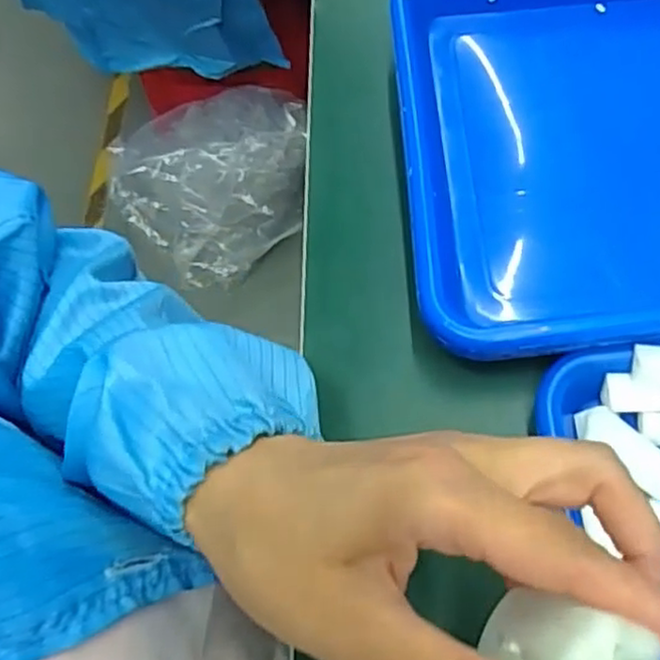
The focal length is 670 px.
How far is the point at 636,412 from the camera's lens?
0.292 m

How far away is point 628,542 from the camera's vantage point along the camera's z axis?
187 millimetres

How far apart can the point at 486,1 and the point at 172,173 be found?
74.3 centimetres

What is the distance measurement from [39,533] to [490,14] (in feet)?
1.170

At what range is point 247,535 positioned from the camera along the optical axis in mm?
214

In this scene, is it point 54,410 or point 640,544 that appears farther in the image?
point 54,410

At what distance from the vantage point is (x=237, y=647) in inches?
13.39

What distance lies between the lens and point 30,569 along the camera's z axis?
0.224 meters

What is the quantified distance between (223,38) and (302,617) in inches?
39.01

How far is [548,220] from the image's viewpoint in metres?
0.342

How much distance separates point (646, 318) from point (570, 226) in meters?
0.074

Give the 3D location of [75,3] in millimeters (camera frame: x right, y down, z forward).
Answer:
(-370, -494, 1050)

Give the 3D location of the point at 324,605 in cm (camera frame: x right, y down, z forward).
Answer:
(0.1, 7.2, 19.2)

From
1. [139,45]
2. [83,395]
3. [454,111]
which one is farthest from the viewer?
[139,45]

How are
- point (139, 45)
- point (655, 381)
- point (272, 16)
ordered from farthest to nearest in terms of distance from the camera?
point (139, 45) > point (272, 16) > point (655, 381)

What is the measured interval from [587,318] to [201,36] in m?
0.907

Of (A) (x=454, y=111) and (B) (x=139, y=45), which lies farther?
(B) (x=139, y=45)

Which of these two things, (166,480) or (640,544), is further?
(166,480)

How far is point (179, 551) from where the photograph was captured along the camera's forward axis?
0.284m

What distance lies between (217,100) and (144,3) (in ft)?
0.640

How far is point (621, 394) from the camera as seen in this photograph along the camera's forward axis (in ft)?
0.966

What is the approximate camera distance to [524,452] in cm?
20.1

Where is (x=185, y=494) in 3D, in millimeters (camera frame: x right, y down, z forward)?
(-43, 50, 233)
